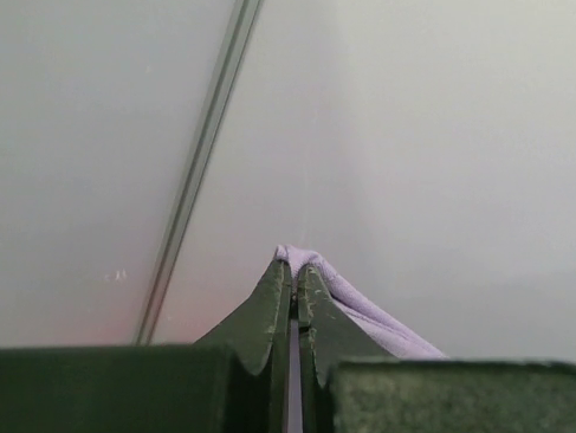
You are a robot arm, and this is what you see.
Given 600 millimetres, is the spot at (198, 153) nearer the camera than that? Yes or no?
no
Given 820 millimetres, is the spot at (62, 79) nearer the camera than that? Yes or no?
yes
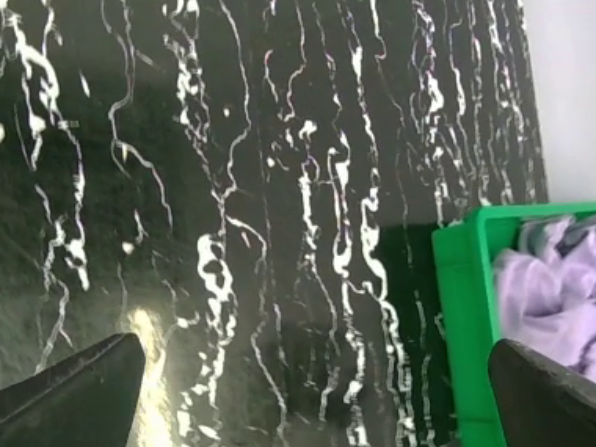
Given 300 millimetres, is the spot at (375, 190) nearer the camera than that? Yes or no?
no
Given 400 millimetres, is the spot at (502, 127) nearer the camera than that? Yes or no?
no
